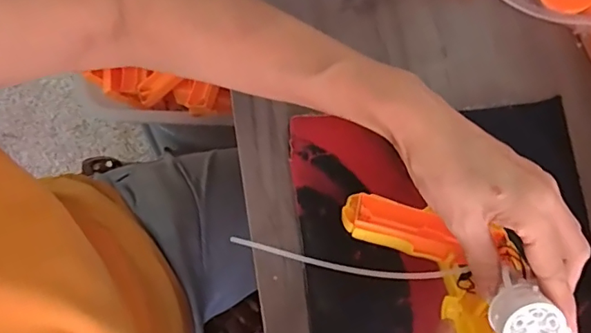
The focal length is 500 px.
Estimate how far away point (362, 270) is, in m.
0.36
